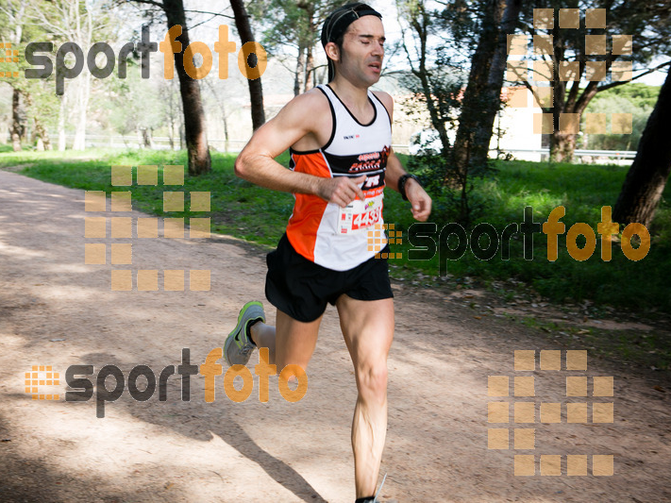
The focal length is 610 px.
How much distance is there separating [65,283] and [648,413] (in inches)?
230

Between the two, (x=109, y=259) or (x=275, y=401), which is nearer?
(x=275, y=401)

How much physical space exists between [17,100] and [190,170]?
3032 cm

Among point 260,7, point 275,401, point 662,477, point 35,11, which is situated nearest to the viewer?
point 662,477

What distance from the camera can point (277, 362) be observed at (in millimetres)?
3371

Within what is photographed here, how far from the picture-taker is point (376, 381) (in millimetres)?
2870

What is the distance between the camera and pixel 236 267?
8.19 m

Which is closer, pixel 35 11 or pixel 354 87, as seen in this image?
pixel 354 87

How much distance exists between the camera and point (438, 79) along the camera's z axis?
9.27m

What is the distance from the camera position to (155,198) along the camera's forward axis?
45.4 feet

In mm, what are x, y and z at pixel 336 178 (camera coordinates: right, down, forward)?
(4, -312, 2616)

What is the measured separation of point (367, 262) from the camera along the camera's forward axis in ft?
10.00

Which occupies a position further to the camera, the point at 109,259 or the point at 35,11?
the point at 35,11

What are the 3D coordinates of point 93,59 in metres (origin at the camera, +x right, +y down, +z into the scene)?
(-14.66, -11.62, 36.58)

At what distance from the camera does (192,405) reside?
407 cm

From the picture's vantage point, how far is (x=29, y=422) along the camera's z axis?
11.9 feet

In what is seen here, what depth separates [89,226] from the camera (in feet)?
33.7

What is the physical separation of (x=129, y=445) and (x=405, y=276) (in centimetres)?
541

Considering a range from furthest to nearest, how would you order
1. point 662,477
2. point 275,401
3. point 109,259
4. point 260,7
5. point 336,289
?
1. point 260,7
2. point 109,259
3. point 275,401
4. point 662,477
5. point 336,289

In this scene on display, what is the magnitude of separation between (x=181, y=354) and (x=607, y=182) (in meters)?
11.8

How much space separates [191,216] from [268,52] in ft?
58.5

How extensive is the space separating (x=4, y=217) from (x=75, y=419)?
8.29m

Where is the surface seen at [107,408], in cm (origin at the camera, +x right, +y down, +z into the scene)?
(-149, 102, 393)
